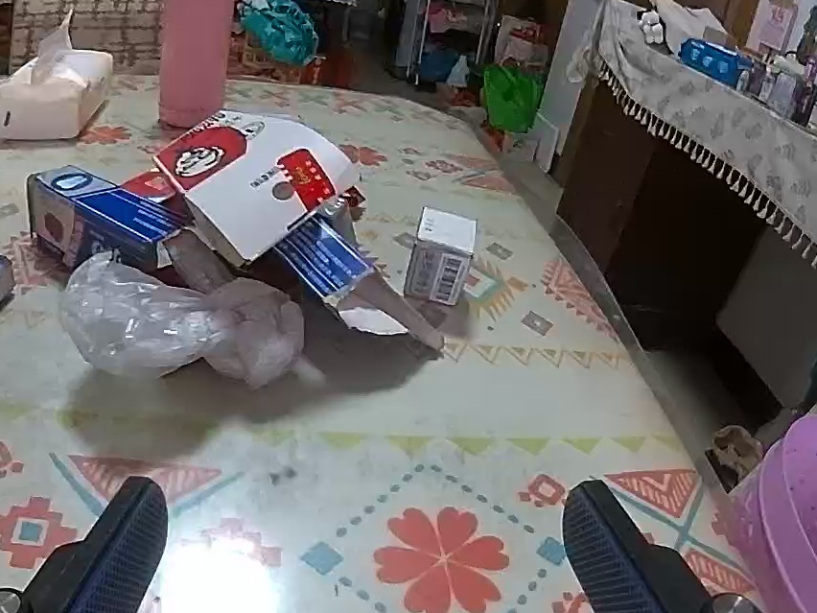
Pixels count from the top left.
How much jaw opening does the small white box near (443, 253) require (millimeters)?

~35 mm.

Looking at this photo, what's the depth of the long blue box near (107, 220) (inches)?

~11.3 in.

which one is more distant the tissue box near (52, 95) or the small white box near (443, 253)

The tissue box.

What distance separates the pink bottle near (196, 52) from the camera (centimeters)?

~49.8 cm.

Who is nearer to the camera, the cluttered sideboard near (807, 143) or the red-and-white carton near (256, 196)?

The red-and-white carton.

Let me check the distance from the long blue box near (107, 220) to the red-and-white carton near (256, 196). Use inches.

~3.7 in.

